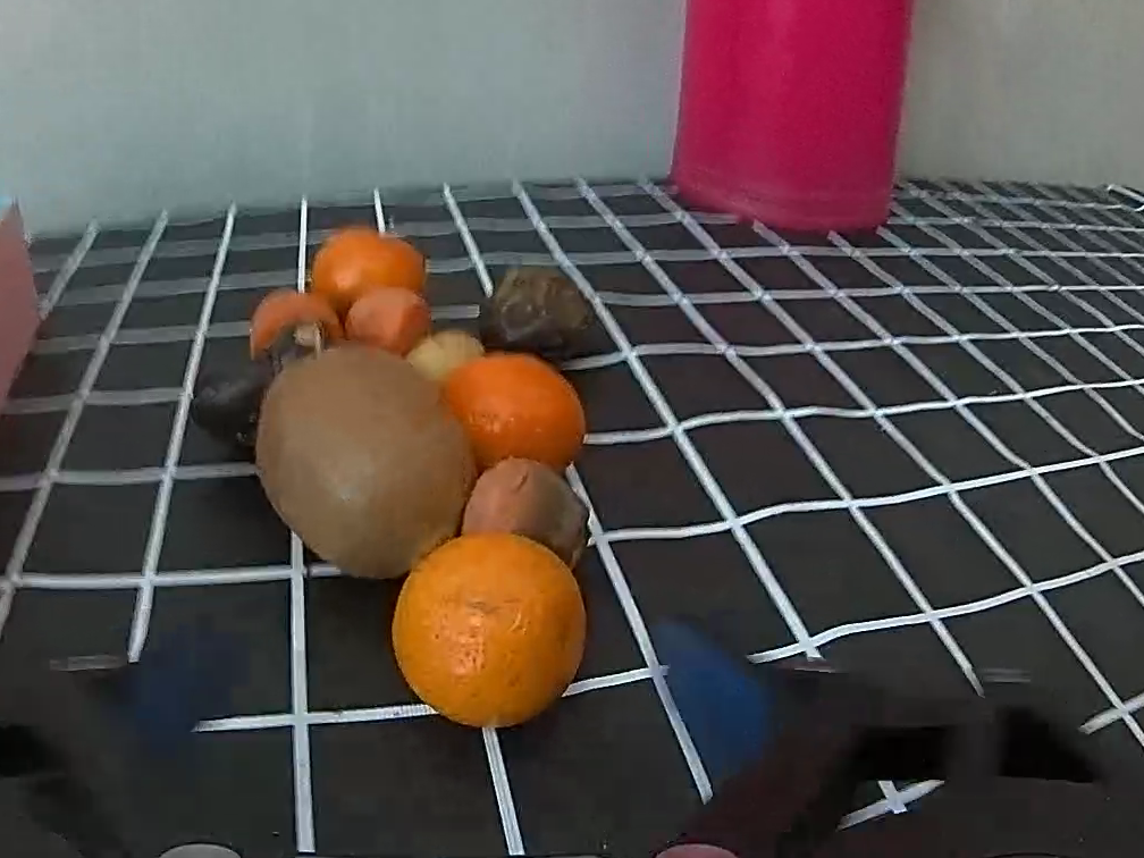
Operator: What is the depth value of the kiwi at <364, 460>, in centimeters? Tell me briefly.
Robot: In camera coordinates, the kiwi at <364, 460> has a depth of 19.0 centimeters.
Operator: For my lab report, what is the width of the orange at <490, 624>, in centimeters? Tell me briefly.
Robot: The orange at <490, 624> has a width of 3.8 centimeters.
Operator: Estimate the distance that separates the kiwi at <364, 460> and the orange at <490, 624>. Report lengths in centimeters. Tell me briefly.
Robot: The distance of the kiwi at <364, 460> from the orange at <490, 624> is about 5.4 centimeters.
